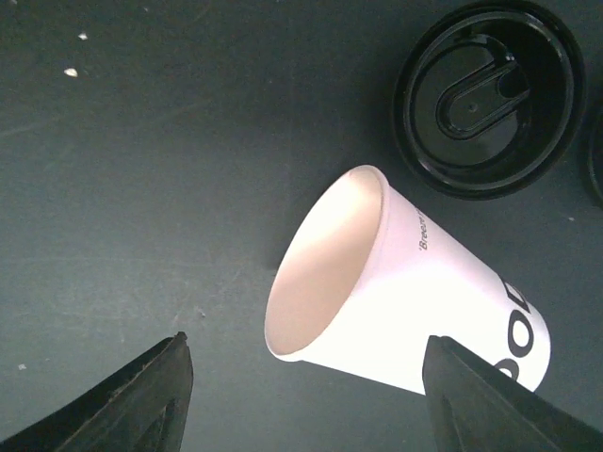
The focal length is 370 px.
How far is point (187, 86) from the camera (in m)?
0.180
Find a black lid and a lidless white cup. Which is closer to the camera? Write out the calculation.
Black lid: pixel (488, 101), depth ≈ 19.0 cm
Lidless white cup: pixel (373, 280), depth ≈ 11.7 cm
Compare the depths: 11.7 < 19.0
Answer: lidless white cup
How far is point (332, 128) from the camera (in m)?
0.190
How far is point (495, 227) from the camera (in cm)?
20.9
